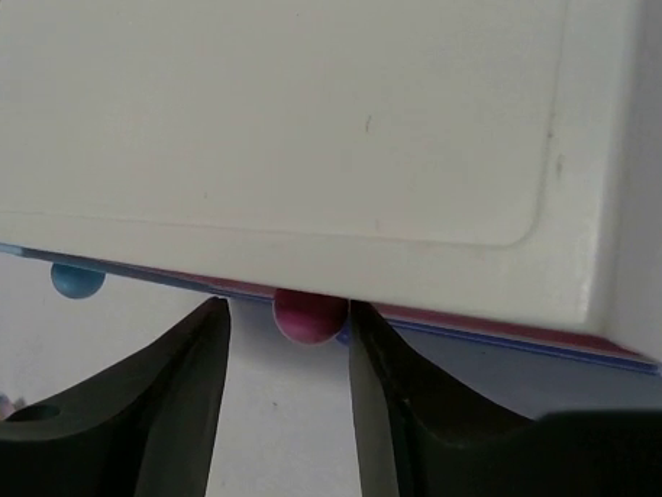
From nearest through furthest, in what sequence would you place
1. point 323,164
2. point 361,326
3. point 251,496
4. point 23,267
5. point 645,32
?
1. point 645,32
2. point 323,164
3. point 361,326
4. point 251,496
5. point 23,267

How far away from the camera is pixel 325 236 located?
0.096 metres

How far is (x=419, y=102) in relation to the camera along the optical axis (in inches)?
3.58

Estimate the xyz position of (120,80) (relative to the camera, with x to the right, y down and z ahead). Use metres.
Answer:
(-0.056, -0.044, 0.148)

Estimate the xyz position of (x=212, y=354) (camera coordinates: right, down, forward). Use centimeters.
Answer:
(-2.6, 2.3, 12.2)

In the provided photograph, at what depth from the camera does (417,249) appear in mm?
85

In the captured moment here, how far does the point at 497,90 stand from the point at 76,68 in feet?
0.432

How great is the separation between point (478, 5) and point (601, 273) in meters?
0.046

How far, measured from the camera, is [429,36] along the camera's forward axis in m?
0.093

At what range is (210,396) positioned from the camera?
122mm

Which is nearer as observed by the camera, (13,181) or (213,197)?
(213,197)

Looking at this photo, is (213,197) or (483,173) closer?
(483,173)

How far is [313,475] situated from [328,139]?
0.702ft

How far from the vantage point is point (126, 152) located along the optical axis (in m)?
0.138

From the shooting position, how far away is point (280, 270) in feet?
0.329

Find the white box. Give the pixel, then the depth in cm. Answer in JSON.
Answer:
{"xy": [283, 68], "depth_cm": 11.2}

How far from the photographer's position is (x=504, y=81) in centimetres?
8.3

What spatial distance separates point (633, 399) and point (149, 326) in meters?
0.278
